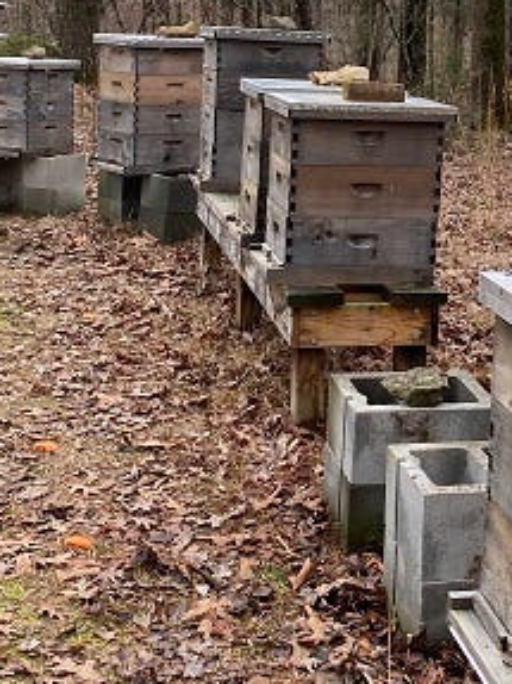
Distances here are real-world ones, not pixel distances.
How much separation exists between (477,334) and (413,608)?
10.3 ft

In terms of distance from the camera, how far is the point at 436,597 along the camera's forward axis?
4.15 m

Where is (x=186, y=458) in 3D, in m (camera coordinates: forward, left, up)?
(5.91, 0.32, -0.54)

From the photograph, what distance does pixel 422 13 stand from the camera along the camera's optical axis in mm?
16551

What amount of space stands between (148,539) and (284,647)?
95 centimetres

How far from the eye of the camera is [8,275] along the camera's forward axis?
8836 millimetres

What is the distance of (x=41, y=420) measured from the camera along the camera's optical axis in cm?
628

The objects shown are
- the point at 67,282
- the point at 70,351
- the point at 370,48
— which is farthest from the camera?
the point at 370,48

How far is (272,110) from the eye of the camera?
231 inches

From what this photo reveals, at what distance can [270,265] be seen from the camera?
5.75m

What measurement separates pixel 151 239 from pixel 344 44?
35.4 feet

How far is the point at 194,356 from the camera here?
23.6ft

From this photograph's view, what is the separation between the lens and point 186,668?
4193 millimetres

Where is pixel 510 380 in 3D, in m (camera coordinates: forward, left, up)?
(2.91, -0.62, -0.09)

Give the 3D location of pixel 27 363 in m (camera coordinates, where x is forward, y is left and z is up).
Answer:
(7.06, 1.29, -0.10)

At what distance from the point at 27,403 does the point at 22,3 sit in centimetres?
2328

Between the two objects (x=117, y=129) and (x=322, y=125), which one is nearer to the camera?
(x=322, y=125)

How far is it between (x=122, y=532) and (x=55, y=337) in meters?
2.59

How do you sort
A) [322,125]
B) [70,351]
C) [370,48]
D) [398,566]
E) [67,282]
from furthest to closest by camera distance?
[370,48], [67,282], [70,351], [322,125], [398,566]

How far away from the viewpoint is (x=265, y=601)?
4.63 metres

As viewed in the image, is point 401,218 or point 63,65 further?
point 63,65

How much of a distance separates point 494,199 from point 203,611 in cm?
697

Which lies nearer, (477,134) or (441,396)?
(441,396)
